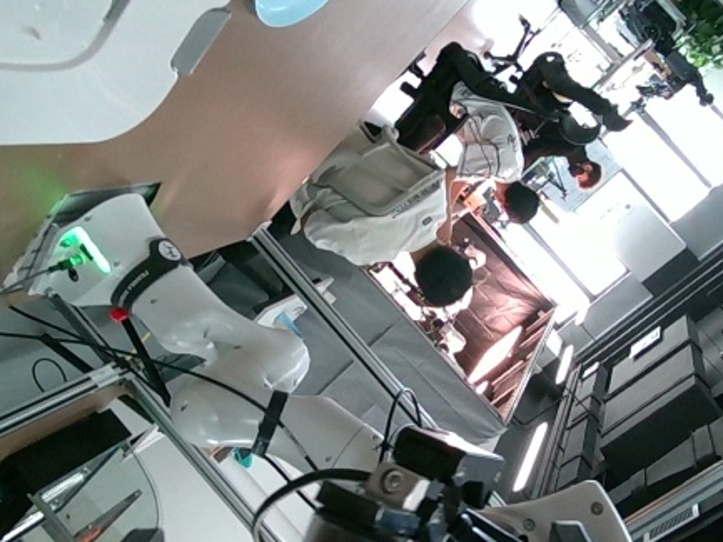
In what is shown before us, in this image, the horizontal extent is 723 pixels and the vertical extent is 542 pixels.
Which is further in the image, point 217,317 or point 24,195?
point 217,317

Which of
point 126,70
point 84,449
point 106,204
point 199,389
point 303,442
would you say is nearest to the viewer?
point 126,70

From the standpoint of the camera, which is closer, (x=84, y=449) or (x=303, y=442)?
(x=303, y=442)

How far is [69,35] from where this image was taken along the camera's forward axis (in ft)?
1.452

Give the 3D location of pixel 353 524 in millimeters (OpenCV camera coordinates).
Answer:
(-2, 78, 196)

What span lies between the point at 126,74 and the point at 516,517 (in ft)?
1.398

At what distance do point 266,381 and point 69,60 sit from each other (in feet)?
1.872

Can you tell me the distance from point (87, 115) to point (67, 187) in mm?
435

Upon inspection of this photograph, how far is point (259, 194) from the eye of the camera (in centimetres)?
152.4

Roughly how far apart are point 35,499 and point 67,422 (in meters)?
0.228

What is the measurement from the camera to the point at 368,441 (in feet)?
2.773

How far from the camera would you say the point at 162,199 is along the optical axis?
1.165 m

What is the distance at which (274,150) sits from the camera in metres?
1.375

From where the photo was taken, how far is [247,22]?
0.904 meters

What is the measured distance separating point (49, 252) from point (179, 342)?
243 millimetres

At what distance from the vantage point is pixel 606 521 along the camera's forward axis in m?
0.319

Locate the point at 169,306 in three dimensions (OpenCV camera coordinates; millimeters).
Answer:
(-280, 52, 967)

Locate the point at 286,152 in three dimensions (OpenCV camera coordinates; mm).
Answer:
(-160, -256, 1425)

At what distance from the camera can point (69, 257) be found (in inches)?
39.04

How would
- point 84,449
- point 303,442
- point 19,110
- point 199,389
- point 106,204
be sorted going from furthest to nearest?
point 84,449 > point 106,204 > point 199,389 > point 303,442 > point 19,110

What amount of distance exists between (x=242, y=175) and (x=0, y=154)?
0.621 m

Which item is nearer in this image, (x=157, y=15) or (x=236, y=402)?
(x=157, y=15)

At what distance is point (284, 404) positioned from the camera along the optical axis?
34.88 inches
